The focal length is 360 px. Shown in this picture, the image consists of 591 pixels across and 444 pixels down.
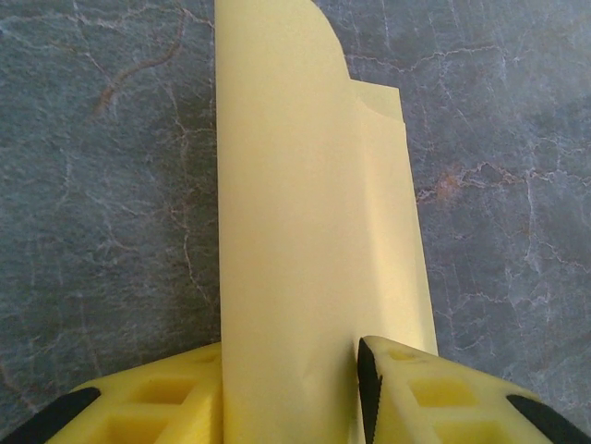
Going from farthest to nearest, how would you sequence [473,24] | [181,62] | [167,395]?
1. [473,24]
2. [181,62]
3. [167,395]

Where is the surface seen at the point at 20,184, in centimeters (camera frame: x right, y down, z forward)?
(-5.8, -0.8, 7.7)

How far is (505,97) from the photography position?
176mm

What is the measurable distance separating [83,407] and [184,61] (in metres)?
0.084

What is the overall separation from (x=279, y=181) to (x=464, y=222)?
0.356 ft

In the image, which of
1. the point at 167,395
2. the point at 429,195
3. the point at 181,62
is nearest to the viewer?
the point at 167,395

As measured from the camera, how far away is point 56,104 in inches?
3.24

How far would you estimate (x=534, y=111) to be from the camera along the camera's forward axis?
18.9cm

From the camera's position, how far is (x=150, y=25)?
0.310ft

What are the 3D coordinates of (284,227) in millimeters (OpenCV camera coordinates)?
(-1, 1, 71)

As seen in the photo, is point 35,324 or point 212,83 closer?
point 35,324

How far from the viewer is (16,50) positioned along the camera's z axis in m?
0.080

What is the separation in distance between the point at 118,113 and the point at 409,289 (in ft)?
0.331

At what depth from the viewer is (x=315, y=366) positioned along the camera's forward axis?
7.1cm

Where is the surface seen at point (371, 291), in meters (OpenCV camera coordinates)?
(0.024, 0.020, 0.107)

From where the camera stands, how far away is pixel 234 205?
7.0 centimetres

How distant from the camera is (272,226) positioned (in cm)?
7.0

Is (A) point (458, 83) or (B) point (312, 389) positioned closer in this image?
(B) point (312, 389)

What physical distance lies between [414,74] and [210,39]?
0.084 metres

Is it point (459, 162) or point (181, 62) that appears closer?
point (181, 62)

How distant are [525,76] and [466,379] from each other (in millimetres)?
184

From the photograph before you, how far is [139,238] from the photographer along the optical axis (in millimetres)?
88

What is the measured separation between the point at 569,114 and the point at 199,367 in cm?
24.4
